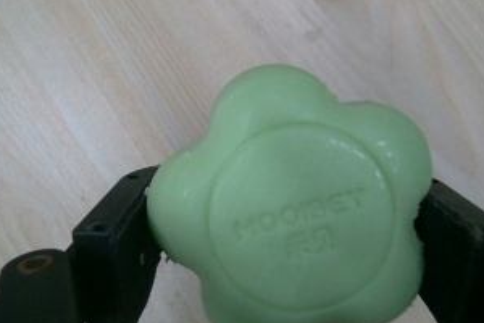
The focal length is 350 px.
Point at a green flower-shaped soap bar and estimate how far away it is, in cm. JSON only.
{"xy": [283, 201], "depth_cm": 6.7}
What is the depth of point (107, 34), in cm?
15.0
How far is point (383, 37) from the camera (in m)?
0.15
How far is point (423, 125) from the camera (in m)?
0.15
